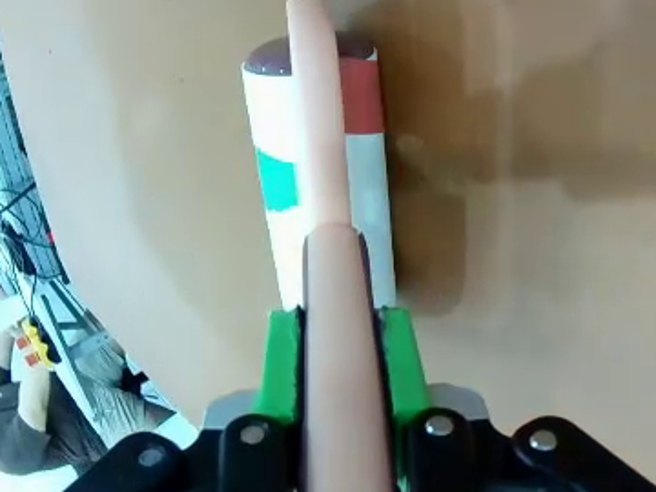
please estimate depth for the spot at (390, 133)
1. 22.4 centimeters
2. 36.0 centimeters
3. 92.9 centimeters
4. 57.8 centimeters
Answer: 1. 22.4 centimeters
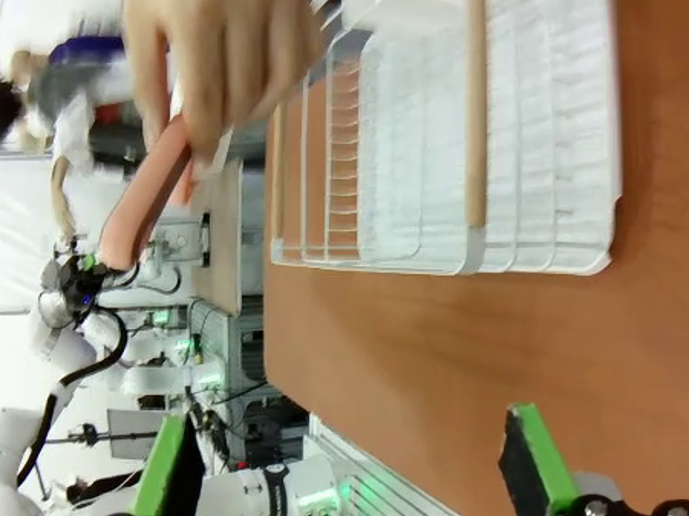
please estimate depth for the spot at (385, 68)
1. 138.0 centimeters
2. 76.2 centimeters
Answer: 2. 76.2 centimeters
